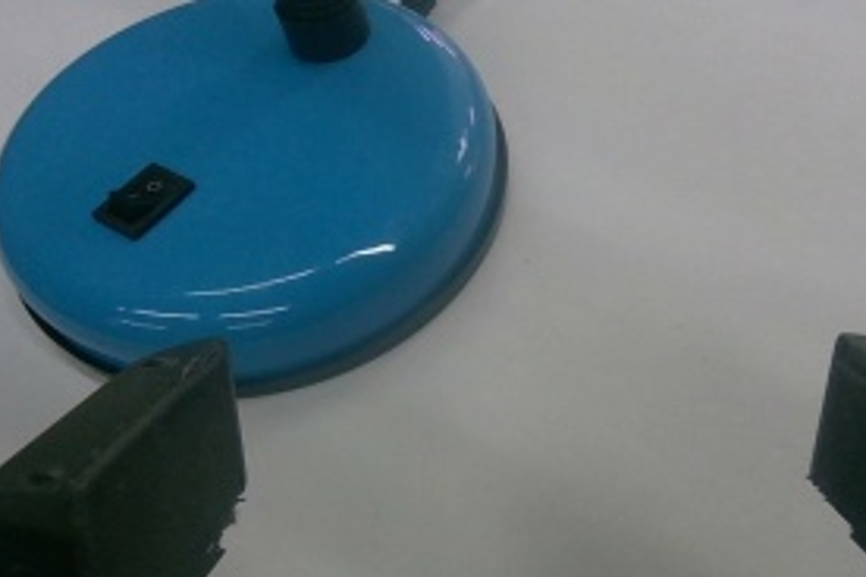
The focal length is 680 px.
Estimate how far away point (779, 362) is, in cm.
16.6
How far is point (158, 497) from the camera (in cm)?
7.5
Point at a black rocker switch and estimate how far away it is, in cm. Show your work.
Pixel: (142, 195)
Opposite edges: (112, 227), (173, 173)
Size in the image = √((173 - 112)² + (227 - 173)²) = 81 px
True size ≈ 2.0 cm
Depth = focal length × true size / size in the image = 680 × 2.0 / 81 = 16.8 cm
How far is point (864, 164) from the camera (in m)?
0.197
